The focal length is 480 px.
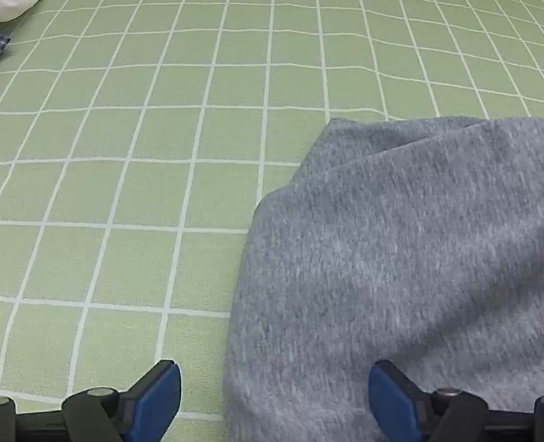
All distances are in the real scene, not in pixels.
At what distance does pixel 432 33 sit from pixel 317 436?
348 mm

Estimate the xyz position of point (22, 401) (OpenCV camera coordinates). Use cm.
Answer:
(-11.2, 7.8, 18.3)

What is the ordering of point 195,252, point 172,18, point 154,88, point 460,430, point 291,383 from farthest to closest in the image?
point 172,18 → point 154,88 → point 195,252 → point 291,383 → point 460,430

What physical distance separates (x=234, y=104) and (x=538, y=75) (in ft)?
0.850

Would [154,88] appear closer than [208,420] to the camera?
No

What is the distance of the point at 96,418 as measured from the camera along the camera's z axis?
0.275 feet

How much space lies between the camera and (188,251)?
9.18 inches

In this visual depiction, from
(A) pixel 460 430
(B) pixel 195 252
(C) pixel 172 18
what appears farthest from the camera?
(C) pixel 172 18

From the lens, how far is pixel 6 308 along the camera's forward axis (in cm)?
21.0

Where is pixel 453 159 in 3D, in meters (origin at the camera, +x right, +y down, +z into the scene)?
(0.074, -0.026, 0.185)

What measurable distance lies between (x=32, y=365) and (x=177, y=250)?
0.090 metres

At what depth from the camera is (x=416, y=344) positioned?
15.5 centimetres

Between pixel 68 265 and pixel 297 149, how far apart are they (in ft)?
0.465

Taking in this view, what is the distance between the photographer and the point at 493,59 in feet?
1.168

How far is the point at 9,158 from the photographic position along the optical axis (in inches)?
10.68

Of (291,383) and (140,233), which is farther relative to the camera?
(140,233)

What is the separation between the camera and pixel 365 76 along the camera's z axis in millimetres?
323

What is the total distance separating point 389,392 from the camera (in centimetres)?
11.6

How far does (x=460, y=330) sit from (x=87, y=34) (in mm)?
352

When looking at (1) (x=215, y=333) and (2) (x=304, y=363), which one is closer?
(2) (x=304, y=363)

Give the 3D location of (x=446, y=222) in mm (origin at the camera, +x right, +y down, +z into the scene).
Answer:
(65, 0, 172)

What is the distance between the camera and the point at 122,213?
246 millimetres

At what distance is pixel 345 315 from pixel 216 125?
164 mm
